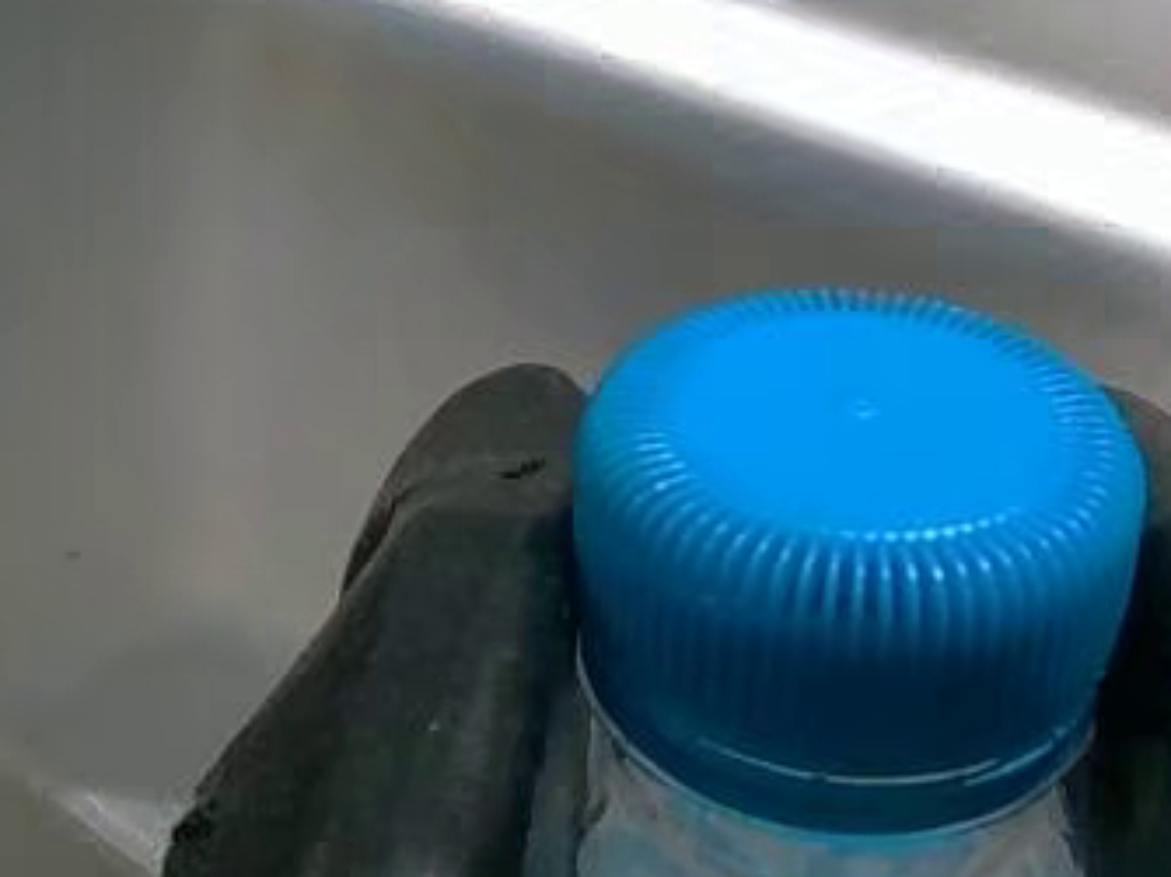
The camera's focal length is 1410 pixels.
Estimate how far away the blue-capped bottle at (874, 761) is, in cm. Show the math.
True size ≈ 2.4 cm
Edge pixels: (599, 761), (1074, 761)
Size in the image = 1074 − 599 = 475 px
Depth = focal length × true size / size in the image = 1410 × 2.4 / 475 = 7.1 cm
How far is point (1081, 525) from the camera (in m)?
0.068
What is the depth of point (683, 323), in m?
0.084
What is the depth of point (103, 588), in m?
0.331
